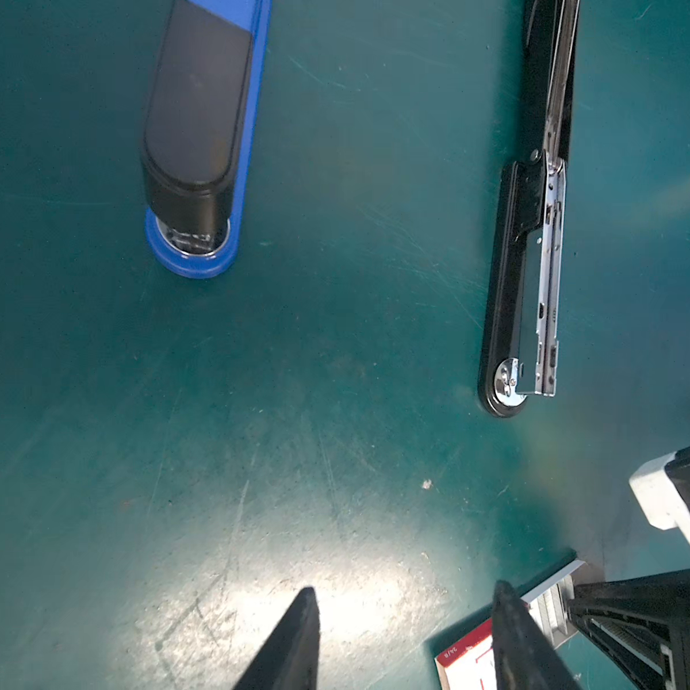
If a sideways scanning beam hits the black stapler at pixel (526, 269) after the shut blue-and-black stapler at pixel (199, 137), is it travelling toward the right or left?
right
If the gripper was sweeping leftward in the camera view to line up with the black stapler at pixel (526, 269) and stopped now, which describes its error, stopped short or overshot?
overshot
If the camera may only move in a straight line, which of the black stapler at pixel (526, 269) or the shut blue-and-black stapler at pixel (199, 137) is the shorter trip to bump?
the shut blue-and-black stapler
